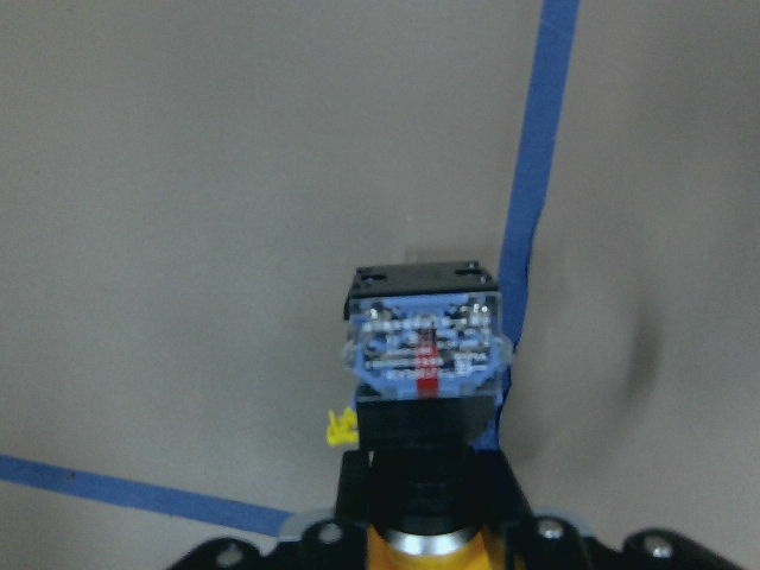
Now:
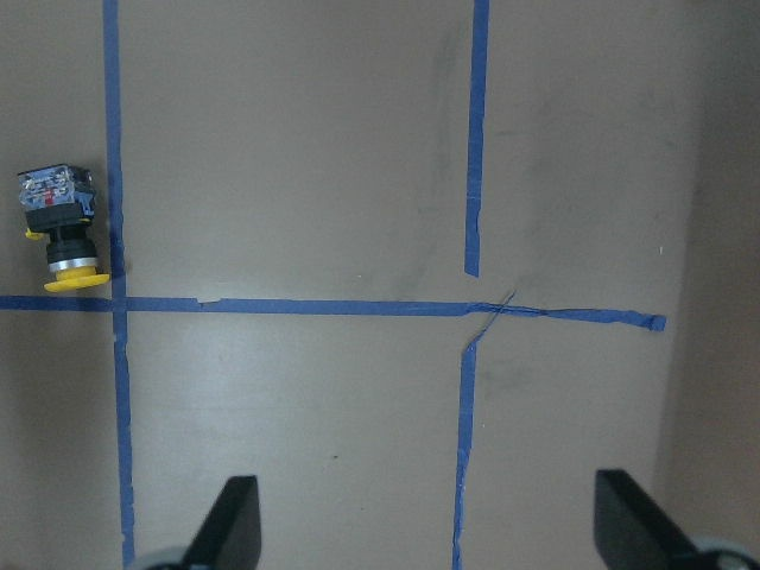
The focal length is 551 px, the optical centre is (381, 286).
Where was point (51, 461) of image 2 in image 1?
out of view
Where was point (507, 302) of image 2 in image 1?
out of view
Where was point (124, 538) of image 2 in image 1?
out of view
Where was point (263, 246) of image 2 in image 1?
out of view
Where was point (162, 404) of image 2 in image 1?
out of view
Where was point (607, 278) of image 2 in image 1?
out of view
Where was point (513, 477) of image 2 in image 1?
out of view
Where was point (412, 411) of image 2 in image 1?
out of view
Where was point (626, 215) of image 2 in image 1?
out of view
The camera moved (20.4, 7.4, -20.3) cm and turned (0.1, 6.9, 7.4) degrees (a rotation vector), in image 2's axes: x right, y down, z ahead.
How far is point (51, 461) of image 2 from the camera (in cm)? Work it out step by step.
Match in image 1: out of view, so can't triangulate
Depth by eye: about 39.7 cm
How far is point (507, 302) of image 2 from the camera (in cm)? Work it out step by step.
Match in image 1: out of view, so can't triangulate
Depth by eye: about 37.8 cm
